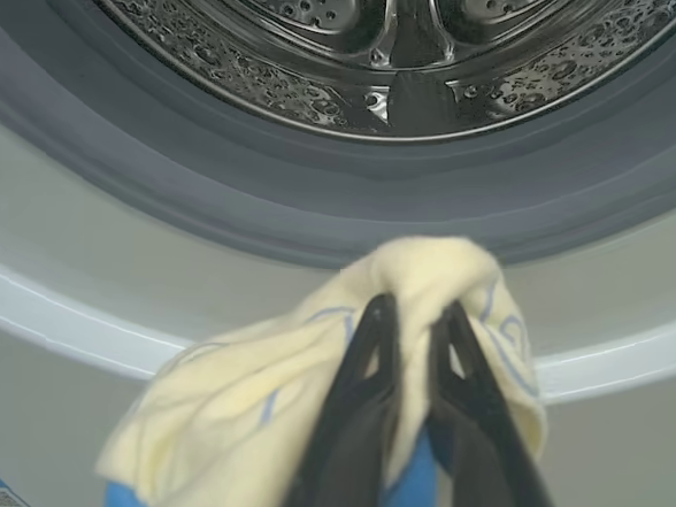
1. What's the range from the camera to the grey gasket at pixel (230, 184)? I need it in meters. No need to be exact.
0.21
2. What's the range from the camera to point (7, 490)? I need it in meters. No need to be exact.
0.34
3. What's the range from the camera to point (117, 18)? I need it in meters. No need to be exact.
0.25
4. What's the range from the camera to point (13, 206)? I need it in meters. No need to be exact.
0.22
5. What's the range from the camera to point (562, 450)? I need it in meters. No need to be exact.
0.30
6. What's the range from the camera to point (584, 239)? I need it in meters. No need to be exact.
0.22
